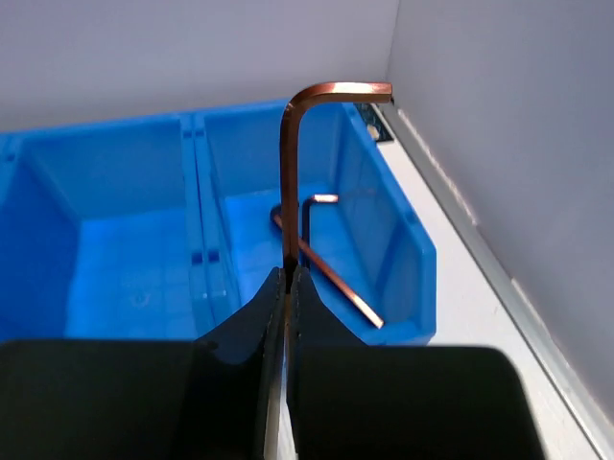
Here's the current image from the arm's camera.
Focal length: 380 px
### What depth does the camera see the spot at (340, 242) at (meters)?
0.391 meters

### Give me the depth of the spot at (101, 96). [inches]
20.4 inches

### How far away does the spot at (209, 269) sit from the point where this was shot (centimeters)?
23.9 centimeters

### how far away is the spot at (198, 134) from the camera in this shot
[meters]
0.325 meters

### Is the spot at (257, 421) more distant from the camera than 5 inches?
Nope

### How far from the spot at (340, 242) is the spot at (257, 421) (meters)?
0.333 meters

